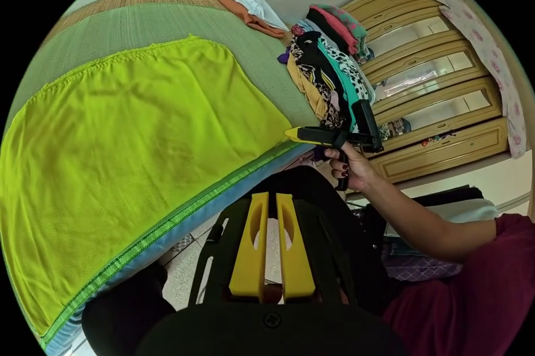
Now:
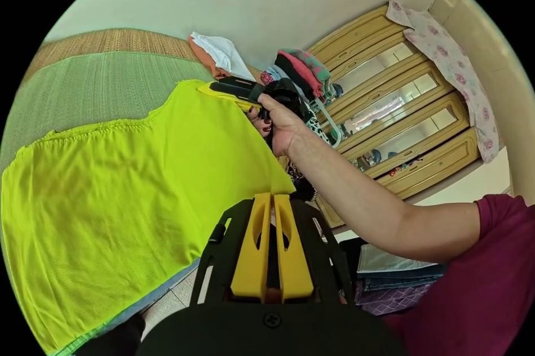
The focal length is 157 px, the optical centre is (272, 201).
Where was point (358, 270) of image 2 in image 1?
[385, 233]
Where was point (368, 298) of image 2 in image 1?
[393, 262]
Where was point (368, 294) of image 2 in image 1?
[394, 258]
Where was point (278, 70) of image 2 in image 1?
[311, 24]
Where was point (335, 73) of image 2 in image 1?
[371, 33]
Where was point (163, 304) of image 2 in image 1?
[187, 255]
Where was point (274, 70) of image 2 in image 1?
[306, 23]
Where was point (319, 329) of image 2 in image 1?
on the gripper
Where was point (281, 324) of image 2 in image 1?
on the gripper
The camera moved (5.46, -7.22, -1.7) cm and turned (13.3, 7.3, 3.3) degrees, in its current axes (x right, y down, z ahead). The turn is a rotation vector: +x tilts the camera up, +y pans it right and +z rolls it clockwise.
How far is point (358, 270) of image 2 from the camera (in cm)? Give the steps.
Match in image 1: (385, 233)
Lens distortion: too large to triangulate
Depth: about 72.7 cm
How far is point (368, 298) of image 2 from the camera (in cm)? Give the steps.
Match in image 1: (393, 262)
Lens distortion: too large to triangulate
Depth: about 57.4 cm
